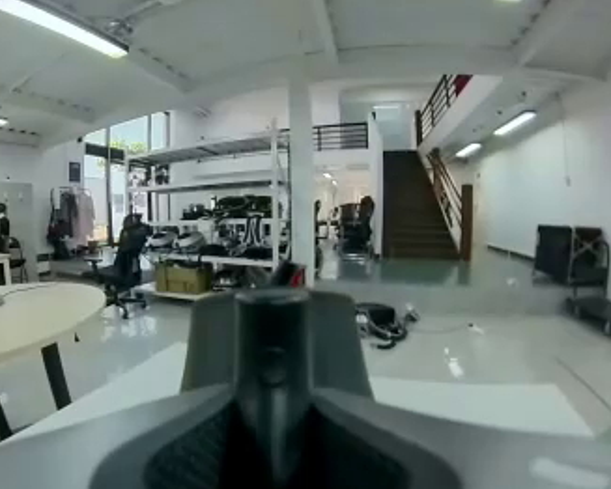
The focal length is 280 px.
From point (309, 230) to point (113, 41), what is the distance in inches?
103.40

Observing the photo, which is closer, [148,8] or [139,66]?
[148,8]

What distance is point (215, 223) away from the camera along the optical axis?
280.3 cm

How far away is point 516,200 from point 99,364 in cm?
638.4

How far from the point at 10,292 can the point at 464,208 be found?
17.833ft

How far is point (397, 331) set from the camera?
93.95 inches

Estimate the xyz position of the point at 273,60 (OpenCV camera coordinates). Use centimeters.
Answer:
(-31.7, -214.5, 292.8)

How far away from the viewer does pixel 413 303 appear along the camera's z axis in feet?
10.038

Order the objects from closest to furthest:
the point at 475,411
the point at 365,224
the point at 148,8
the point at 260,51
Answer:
the point at 475,411, the point at 148,8, the point at 260,51, the point at 365,224

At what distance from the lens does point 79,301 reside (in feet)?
2.918

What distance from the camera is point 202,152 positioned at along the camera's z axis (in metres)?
3.070

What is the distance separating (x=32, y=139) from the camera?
137.60 inches

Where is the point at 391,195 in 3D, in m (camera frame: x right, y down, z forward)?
(1.613, -0.920, 5.218)

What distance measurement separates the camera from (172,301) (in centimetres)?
315.1

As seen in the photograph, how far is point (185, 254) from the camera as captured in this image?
9.413 ft

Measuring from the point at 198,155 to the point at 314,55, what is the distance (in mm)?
1818

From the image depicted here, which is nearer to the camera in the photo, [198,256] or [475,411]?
[475,411]

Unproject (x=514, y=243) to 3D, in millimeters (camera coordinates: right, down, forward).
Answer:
(3907, -22, 4768)

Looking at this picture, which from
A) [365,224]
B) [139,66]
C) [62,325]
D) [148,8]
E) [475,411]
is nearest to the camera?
[475,411]

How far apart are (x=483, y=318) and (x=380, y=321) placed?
1170mm

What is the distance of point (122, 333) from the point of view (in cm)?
222.1

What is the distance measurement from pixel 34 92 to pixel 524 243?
7936mm

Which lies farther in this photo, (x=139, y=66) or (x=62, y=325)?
(x=139, y=66)
